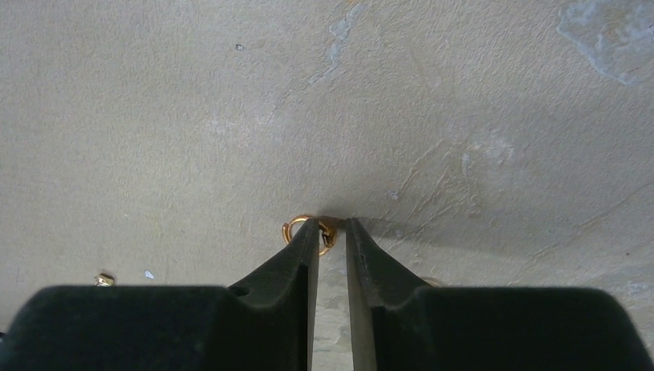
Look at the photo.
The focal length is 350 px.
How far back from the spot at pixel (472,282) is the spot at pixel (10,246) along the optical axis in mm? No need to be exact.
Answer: Close to 49 mm.
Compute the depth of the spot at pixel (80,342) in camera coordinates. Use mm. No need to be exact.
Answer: Depth: 31 mm.
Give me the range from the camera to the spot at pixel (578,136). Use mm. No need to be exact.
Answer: That's 116 mm.
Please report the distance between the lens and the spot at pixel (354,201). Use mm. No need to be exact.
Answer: It's 145 mm away.
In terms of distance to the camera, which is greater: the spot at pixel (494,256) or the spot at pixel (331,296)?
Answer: My answer is the spot at pixel (331,296).
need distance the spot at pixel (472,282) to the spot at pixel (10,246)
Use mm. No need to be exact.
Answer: Looks like 254 mm.
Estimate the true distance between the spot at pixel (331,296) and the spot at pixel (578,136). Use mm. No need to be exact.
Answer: It comes to 126 mm.
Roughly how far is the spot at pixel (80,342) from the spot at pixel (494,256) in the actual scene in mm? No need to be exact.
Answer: approx 149 mm
